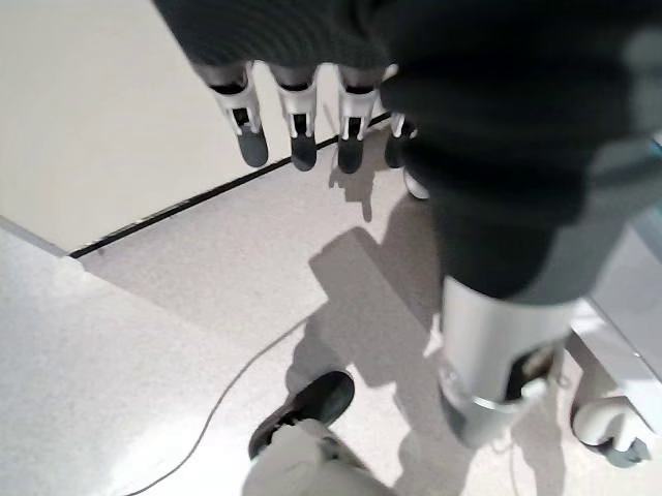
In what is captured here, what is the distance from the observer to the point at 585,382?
0.636m

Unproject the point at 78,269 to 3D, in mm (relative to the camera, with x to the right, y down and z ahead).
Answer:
(-462, -9, 603)

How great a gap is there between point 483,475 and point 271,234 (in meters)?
0.605

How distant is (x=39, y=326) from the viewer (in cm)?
56.2

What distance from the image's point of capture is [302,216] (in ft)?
2.292

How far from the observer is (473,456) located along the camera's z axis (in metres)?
0.586

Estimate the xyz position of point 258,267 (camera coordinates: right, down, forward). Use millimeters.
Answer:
(-140, -14, 652)

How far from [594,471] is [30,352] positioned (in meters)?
1.021

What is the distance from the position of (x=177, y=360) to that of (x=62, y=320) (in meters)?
0.211

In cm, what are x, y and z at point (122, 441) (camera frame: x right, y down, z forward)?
(-32.7, 27.0, 51.9)

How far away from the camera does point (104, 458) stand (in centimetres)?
50.9

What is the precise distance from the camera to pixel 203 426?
540mm

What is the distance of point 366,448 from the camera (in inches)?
22.56

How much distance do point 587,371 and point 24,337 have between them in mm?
1038

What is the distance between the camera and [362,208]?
0.715 metres

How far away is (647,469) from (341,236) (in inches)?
28.86

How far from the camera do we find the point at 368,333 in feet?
2.087

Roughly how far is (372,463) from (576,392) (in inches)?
16.65
